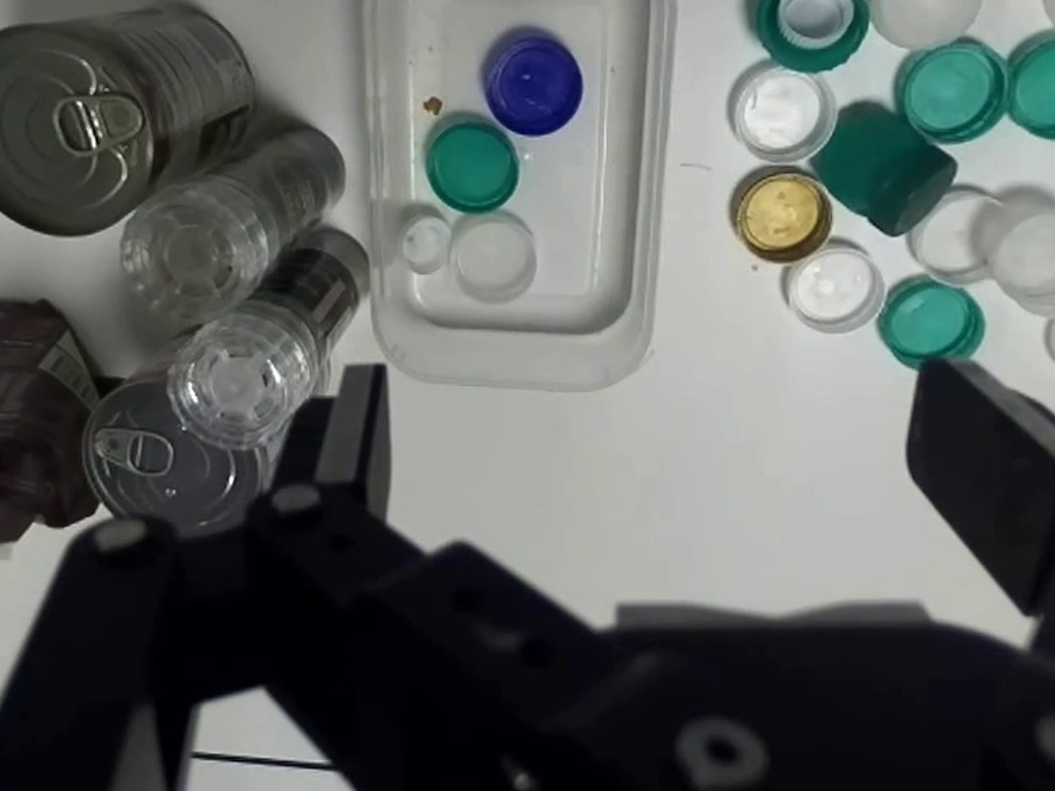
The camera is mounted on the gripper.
which is smaller irl, the blue cap at x=531, y=74 or the container at x=102, y=102
=> The blue cap
From the camera's view, to reach the blue cap at x=531, y=74, which way must the container at x=102, y=102 travel horizontally?
=> Right
